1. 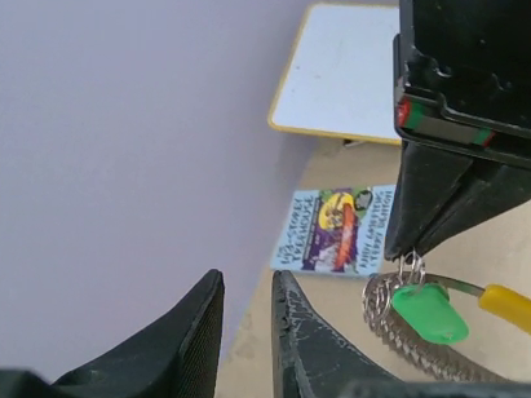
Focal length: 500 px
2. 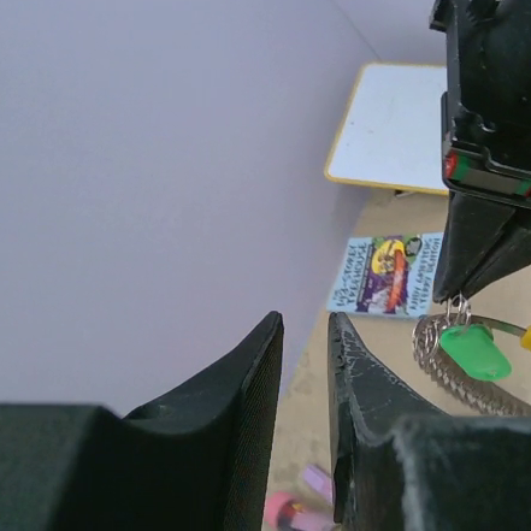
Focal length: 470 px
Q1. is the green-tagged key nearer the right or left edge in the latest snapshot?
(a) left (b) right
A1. b

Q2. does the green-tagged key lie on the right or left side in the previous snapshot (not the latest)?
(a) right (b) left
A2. a

